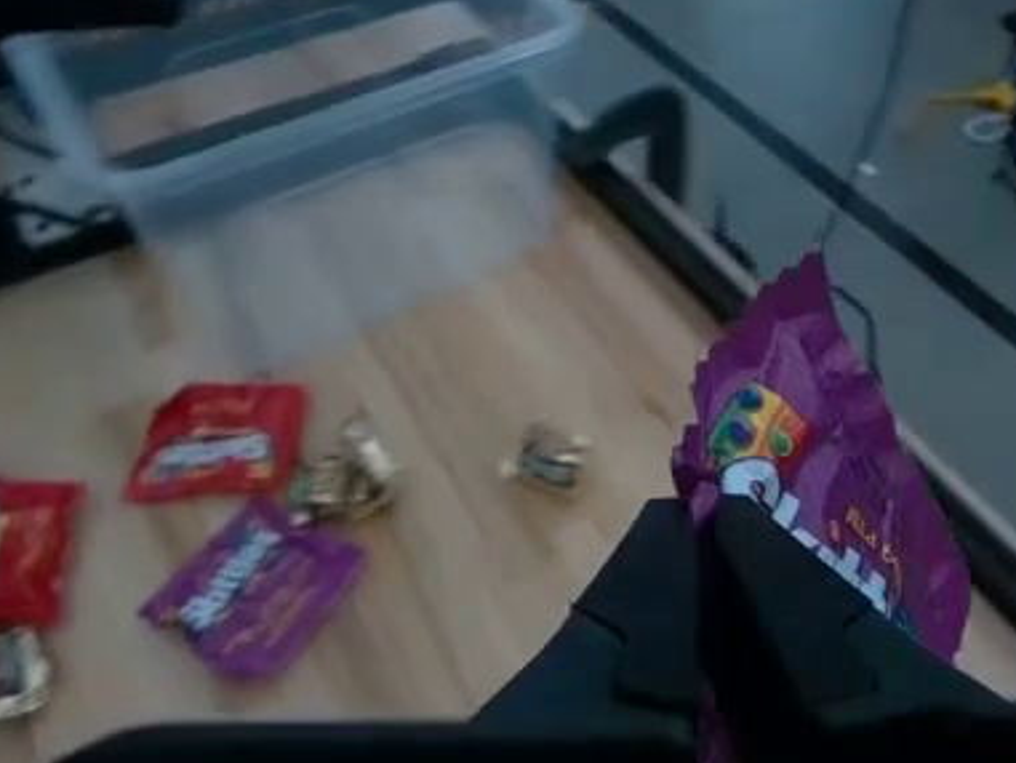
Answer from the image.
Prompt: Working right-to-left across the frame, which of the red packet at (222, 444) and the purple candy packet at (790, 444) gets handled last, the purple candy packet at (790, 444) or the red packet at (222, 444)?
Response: the red packet

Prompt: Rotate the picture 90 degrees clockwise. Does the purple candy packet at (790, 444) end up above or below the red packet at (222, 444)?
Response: below

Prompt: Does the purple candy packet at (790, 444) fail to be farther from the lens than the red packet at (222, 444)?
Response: yes

